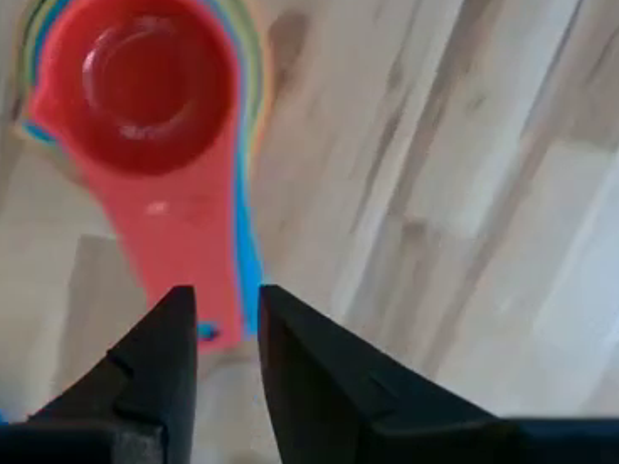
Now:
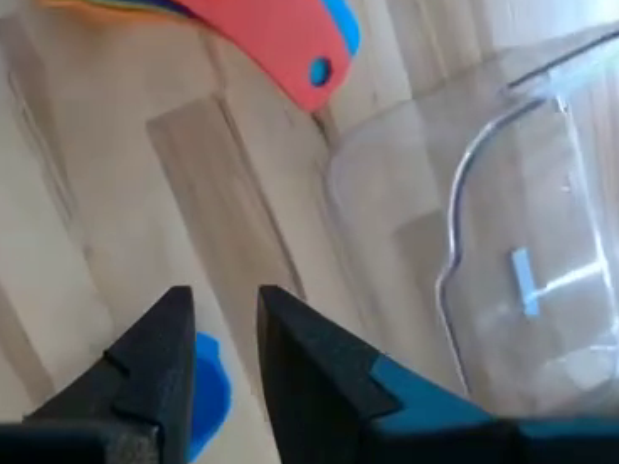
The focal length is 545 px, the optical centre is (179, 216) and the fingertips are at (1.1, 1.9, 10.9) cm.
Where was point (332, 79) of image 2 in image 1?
[213, 339]
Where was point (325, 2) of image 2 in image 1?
[240, 284]
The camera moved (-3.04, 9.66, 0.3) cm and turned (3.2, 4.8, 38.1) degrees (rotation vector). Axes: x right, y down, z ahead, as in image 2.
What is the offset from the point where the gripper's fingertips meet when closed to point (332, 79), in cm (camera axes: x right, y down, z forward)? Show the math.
In image 1: (213, 339)
Lens distortion: small
Corrected for the turn = (213, 339) rotated by (-3.2, -4.8, -38.1) degrees = (249, 335)
Shift in y = 335 - 79 = 256 px
Pixels from centre = 335 - 216 = 119 px
Depth = (focal length * move down - pixels from centre * move ahead) / shift = (545 * 9.66 - 119 * 0.3) / 256 = (5264.7 - 35.7) / 256 = 5229 / 256 = 20.4 cm
Right of the camera = (x - centre x) * depth / focal length = (332 - 179) * 20.4 / 545 = 5.7 cm
Down from the camera = (y - centre y) * depth / focal length = (79 - 216) * 20.4 / 545 = -5.1 cm
Offset = (right, down, depth) - fingertips = (5.7, -5.1, 20.4) - (1.1, 1.9, 10.9) = (4.6, -7.0, 9.5) cm
Between the fingers? no
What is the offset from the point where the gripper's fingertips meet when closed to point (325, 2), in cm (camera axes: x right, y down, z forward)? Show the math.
In image 1: (240, 284)
Lens distortion: small
Corrected for the turn = (240, 284) rotated by (-3.2, -4.8, -38.1) degrees = (236, 275)
Shift in y = 275 - 2 = 273 px
Pixels from centre = 275 - 216 = 59 px
Depth = (focal length * move down - pixels from centre * move ahead) / shift = (545 * 9.66 - 59 * 0.3) / 273 = (5264.7 - 17.7) / 273 = 5247 / 273 = 19.2 cm
Right of the camera = (x - centre x) * depth / focal length = (325 - 179) * 19.2 / 545 = 5.1 cm
Down from the camera = (y - centre y) * depth / focal length = (2 - 216) * 19.2 / 545 = -7.5 cm
Offset = (right, down, depth) - fingertips = (5.1, -7.5, 19.2) - (1.1, 1.9, 10.9) = (4.0, -9.4, 8.3) cm
Between the fingers? no
